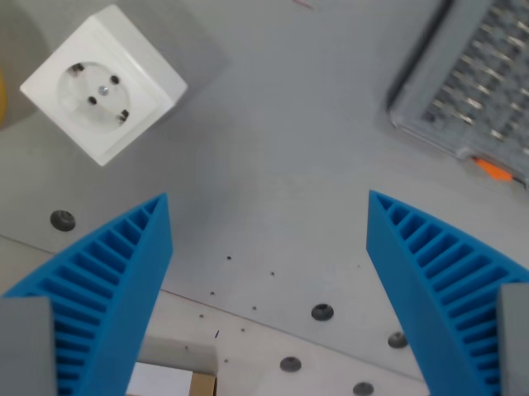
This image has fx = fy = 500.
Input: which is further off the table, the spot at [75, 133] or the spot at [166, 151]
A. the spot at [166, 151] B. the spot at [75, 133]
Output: B.
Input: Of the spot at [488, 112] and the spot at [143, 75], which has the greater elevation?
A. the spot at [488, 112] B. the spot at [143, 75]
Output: B.
